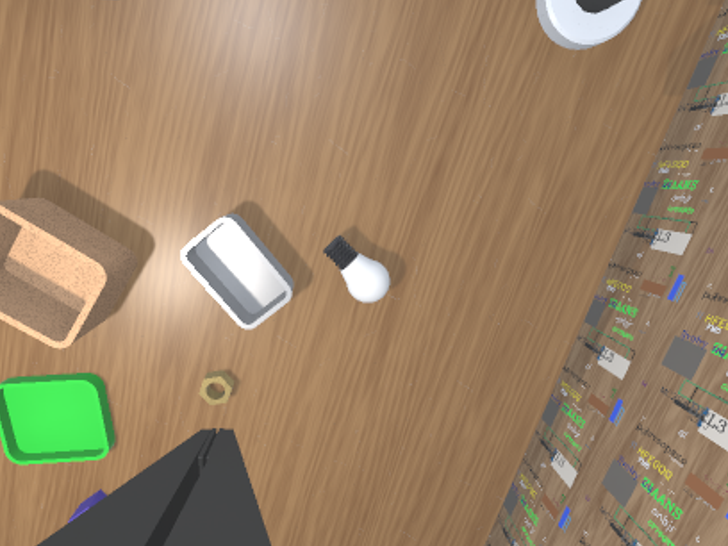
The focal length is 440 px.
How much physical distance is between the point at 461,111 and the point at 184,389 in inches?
16.44

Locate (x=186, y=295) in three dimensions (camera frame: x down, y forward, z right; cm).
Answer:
(2.4, 45.9, -19.1)

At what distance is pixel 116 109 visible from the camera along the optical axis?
0.414 meters

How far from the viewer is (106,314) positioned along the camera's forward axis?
444 mm

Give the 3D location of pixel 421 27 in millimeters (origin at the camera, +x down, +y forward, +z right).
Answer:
(-230, 430, 53)

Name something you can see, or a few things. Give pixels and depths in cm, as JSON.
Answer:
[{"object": "tray", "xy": [238, 270], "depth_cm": 45.7}, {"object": "bin", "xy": [40, 270], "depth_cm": 43.4}, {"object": "nut", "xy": [213, 395], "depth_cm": 47.8}, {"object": "bulb", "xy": [359, 272], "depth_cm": 43.5}]

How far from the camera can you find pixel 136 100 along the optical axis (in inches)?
16.31

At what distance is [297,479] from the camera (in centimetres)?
52.2

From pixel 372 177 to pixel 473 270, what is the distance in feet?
0.487

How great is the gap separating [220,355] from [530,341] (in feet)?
1.146

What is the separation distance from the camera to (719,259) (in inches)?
20.89

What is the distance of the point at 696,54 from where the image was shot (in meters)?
0.464

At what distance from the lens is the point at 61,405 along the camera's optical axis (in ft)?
1.535

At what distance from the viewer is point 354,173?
452 mm
